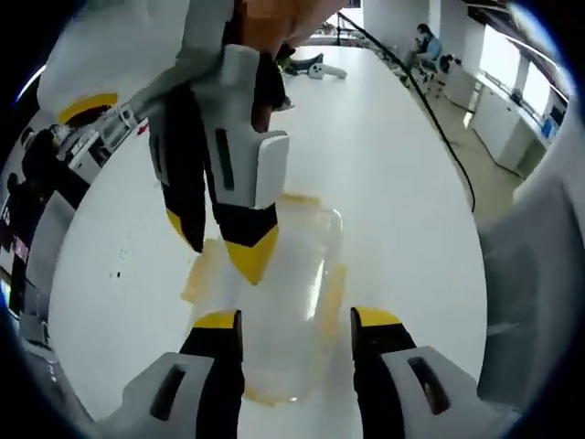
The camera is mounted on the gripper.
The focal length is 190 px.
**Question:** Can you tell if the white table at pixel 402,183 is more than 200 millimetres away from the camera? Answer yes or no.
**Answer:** yes

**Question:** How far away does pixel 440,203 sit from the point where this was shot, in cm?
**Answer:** around 24.2 centimetres

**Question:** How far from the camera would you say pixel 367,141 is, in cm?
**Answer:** around 32.7 centimetres

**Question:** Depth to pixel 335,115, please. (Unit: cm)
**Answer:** around 38.5 centimetres

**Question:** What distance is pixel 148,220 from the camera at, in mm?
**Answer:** around 281 millimetres

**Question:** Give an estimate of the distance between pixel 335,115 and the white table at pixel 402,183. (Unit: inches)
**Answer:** around 8.9 inches

